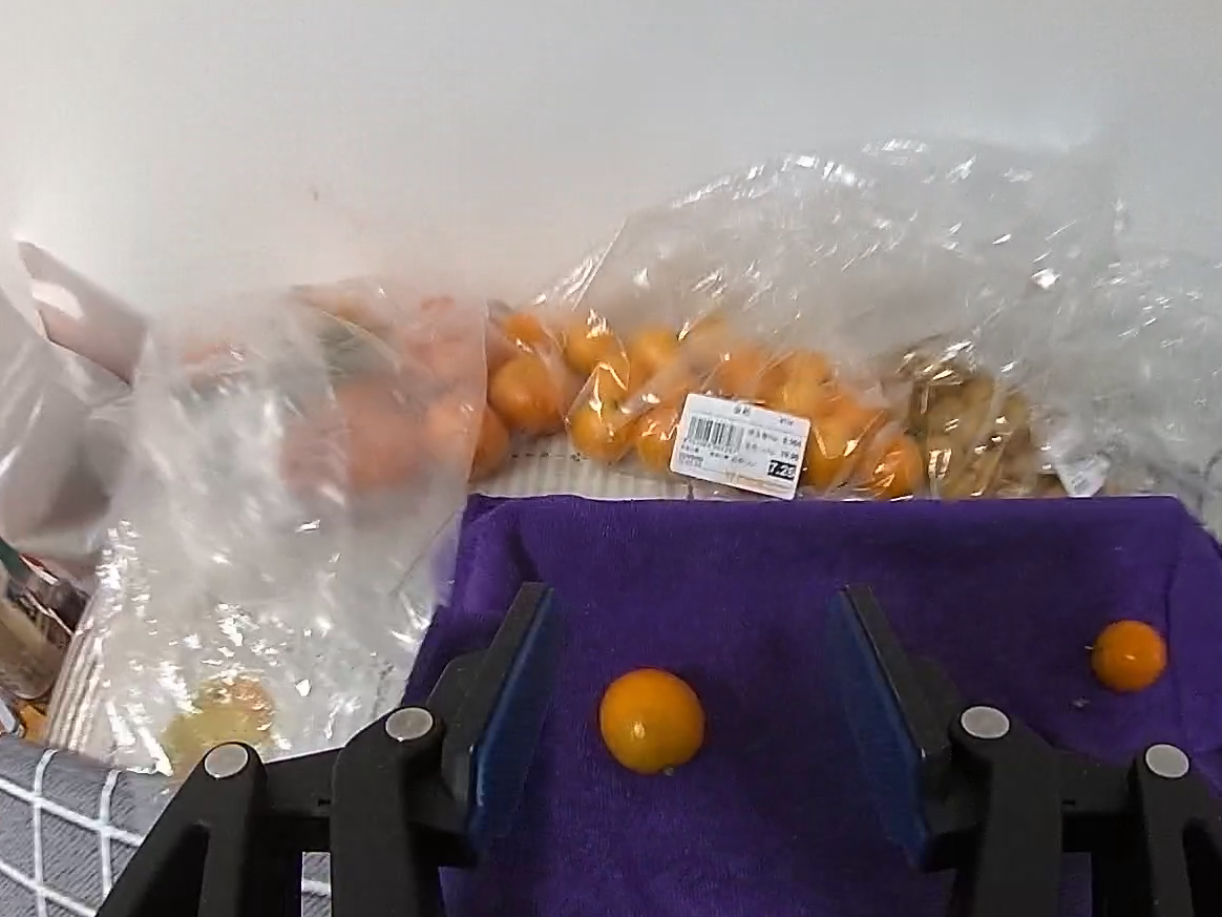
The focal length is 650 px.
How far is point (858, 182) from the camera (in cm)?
26.1
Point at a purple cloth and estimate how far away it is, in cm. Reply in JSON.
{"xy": [733, 911], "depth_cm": 16.0}
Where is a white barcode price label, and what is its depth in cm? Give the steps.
Pixel: (744, 446)
Endpoints: (677, 430), (801, 459)
Span in the image = √((801 − 677)² + (459 − 430)²) = 127 px
True span ≈ 5.6 cm
Distance = focal length × true span / span in the image = 650 × 5.6 / 127 = 28.7 cm
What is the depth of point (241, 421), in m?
0.210
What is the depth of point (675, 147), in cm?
30.0
